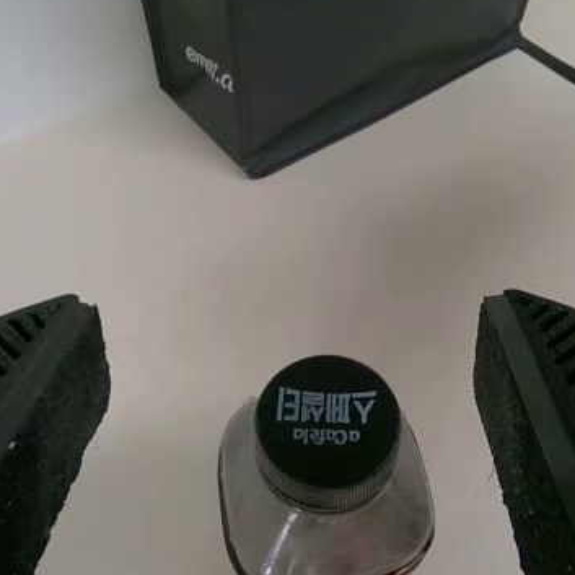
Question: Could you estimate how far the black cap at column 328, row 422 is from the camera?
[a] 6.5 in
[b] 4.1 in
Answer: [a]

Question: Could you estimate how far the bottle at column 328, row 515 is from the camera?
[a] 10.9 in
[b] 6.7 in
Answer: [b]

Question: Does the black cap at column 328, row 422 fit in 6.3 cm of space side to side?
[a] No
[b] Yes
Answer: [b]

